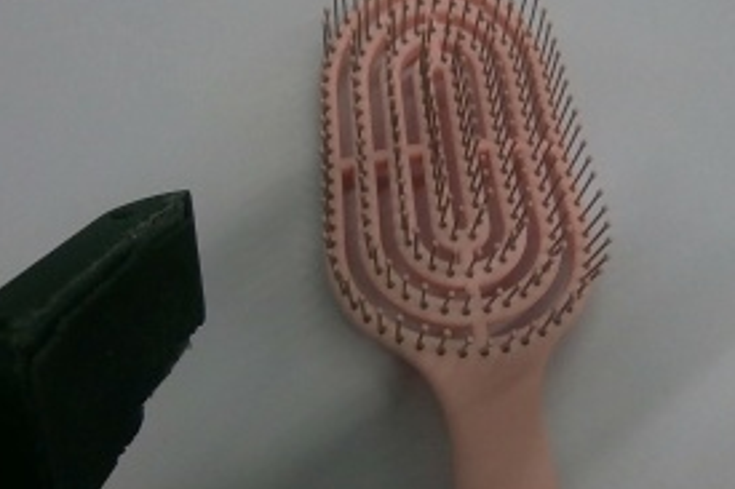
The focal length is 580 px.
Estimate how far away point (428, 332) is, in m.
0.14
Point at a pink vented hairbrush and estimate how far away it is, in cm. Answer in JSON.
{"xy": [466, 225], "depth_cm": 15.6}
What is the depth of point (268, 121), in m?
0.18
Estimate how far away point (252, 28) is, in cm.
20.0
